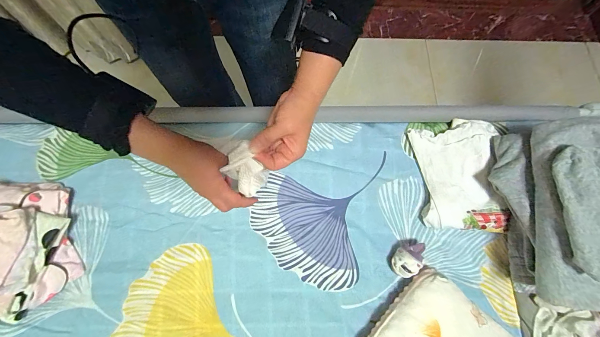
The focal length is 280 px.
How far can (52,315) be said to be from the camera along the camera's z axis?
512mm

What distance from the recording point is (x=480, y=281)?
1.774ft

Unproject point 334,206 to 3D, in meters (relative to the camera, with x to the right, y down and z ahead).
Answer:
(0.071, 0.078, 0.570)

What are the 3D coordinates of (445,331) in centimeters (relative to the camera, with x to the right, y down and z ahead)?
(24.3, 27.3, 46.7)

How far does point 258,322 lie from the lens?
20.25 inches

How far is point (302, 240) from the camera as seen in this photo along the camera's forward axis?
55.9 centimetres

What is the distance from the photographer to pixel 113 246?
21.69 inches

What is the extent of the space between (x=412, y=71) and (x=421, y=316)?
1.107 meters

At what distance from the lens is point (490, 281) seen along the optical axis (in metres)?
0.538

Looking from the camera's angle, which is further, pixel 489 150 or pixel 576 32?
pixel 576 32

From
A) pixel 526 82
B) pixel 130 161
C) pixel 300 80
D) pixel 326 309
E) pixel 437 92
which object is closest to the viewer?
pixel 300 80

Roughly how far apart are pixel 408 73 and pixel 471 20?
426 millimetres

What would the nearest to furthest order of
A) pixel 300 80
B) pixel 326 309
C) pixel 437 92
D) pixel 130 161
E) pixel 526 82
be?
pixel 300 80, pixel 326 309, pixel 130 161, pixel 437 92, pixel 526 82

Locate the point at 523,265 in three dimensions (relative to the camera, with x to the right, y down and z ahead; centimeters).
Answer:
(39.4, 17.1, 49.1)

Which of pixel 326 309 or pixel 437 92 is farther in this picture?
pixel 437 92

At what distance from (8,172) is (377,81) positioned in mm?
1326

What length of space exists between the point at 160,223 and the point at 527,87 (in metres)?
1.713

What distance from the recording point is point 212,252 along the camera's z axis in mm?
548

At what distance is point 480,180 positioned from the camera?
1.750ft

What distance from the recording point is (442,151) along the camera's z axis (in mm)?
554

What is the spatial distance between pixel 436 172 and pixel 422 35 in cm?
105.3

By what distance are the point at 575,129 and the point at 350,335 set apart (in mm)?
499

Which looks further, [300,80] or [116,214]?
[116,214]
